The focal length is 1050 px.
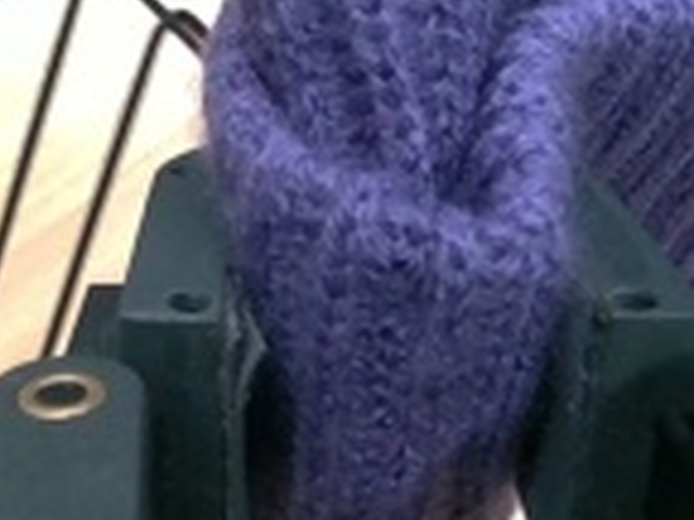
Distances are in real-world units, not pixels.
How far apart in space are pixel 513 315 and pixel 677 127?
32 millimetres

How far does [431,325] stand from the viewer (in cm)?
7.6

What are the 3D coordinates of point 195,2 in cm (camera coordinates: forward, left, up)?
(48.2, 7.2, 12.2)

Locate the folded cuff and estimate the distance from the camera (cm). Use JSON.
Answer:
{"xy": [373, 315], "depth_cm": 7.6}

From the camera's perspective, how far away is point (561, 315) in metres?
0.08

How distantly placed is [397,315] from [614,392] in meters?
0.02

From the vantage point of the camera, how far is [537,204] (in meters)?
0.08

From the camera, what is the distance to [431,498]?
0.292ft

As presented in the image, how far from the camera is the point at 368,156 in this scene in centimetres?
7.6

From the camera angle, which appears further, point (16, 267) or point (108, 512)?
point (16, 267)

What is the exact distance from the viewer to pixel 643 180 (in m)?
0.10

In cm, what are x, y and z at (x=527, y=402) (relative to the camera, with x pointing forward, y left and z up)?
(8.5, -1.4, -1.1)

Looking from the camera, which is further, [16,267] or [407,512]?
[16,267]

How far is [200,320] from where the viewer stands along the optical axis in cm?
7.4

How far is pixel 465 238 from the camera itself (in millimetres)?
75

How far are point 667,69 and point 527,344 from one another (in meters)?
0.03
